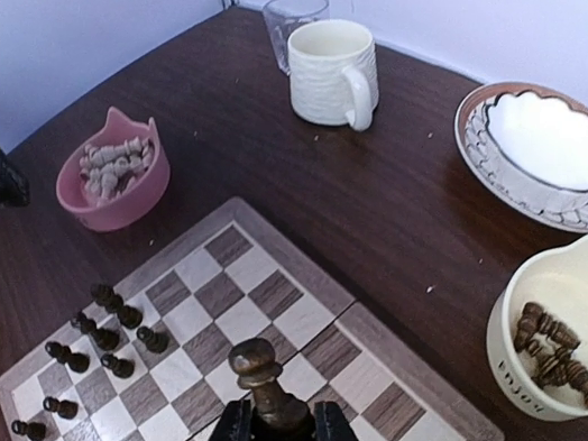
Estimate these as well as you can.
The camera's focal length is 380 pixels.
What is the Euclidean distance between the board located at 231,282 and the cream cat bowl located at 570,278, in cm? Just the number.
27.5

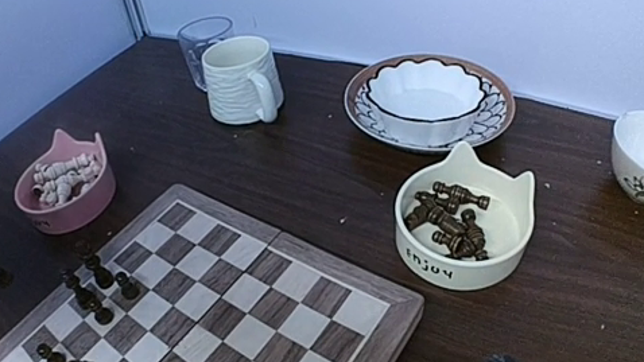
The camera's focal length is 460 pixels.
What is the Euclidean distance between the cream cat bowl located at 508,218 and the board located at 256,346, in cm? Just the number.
25.4

